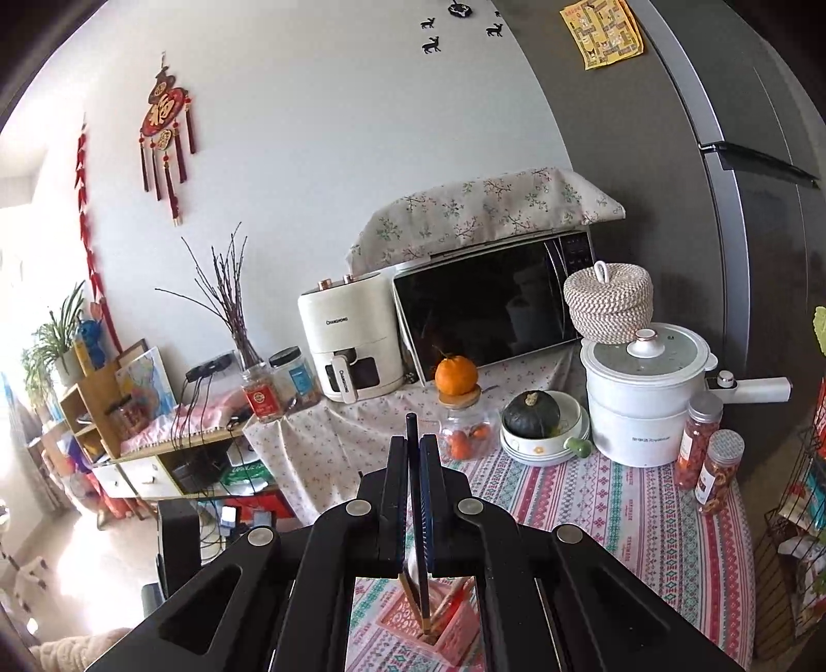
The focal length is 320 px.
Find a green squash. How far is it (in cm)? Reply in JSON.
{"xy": [531, 416], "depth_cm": 50.8}
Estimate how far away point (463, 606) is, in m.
0.244
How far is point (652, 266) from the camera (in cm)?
58.9
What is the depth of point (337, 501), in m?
0.775
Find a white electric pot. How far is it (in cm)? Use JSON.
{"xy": [644, 383], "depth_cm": 34.8}
